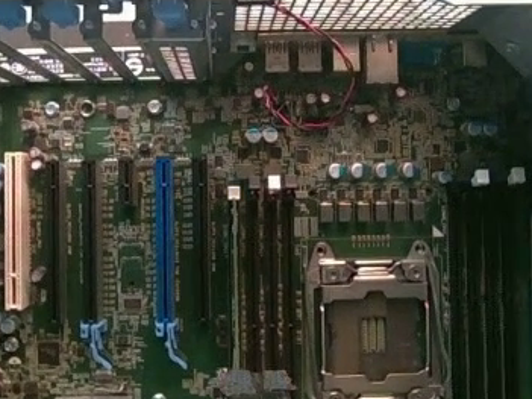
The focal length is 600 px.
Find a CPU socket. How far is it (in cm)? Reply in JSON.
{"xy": [378, 358], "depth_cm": 33.4}
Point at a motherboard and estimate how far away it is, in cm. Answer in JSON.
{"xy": [184, 249], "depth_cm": 33.9}
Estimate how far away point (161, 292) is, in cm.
32.9
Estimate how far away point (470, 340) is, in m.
0.335
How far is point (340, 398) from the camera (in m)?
0.330
